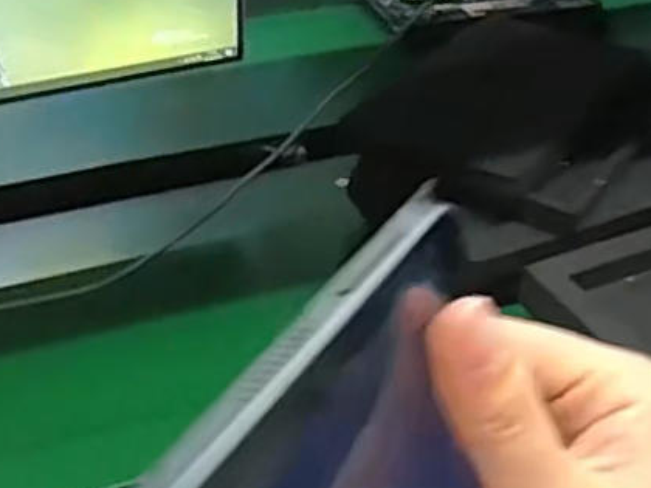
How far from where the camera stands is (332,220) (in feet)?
2.467

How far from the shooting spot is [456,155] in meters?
0.663

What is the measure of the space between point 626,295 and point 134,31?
0.406m

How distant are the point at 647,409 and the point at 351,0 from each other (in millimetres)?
982

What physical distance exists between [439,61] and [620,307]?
0.795 feet

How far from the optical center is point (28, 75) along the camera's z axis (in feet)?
2.223

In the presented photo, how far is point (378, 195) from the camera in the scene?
28.17 inches

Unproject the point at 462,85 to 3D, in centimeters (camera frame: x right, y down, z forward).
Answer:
(10.1, -11.7, 67.3)

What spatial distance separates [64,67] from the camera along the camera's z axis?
68.4 cm

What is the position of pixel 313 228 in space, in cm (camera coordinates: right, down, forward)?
(-1.0, -1.3, 73.9)

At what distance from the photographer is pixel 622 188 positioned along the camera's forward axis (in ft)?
2.214

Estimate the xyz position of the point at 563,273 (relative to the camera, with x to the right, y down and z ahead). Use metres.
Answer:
(0.152, 0.018, 0.595)

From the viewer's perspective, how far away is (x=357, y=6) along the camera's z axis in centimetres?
112.0

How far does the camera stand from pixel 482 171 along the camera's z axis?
650 millimetres

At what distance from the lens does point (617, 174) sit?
0.685 meters
